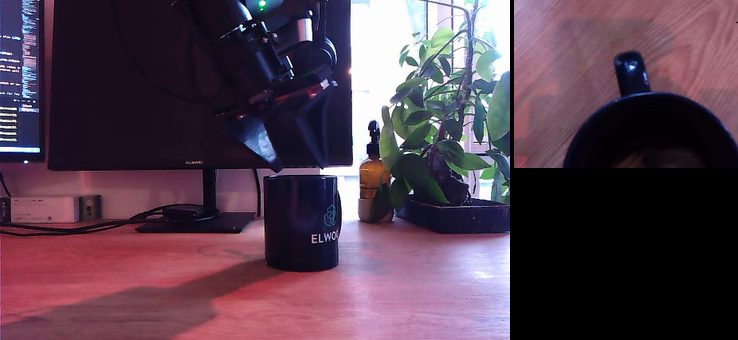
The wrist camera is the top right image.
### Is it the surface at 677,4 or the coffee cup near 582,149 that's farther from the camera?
surface at 677,4

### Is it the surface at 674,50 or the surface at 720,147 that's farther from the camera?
surface at 674,50

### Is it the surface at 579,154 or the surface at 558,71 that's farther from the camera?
surface at 558,71

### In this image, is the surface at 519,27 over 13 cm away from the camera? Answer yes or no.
yes

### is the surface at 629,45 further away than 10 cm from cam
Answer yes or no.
yes

